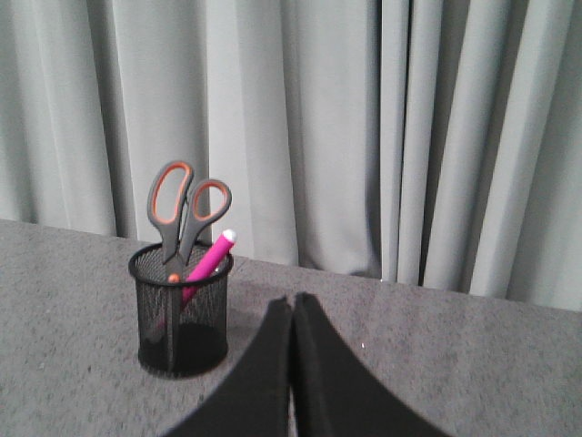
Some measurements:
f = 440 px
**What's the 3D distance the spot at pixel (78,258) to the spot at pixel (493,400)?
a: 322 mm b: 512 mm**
b

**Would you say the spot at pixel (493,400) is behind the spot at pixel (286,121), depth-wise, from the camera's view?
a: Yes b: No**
b

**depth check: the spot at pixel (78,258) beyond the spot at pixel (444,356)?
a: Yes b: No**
a

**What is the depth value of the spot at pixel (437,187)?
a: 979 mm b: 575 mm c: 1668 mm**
b

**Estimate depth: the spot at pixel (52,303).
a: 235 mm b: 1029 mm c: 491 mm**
c

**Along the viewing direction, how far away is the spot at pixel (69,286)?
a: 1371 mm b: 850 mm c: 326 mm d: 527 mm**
d

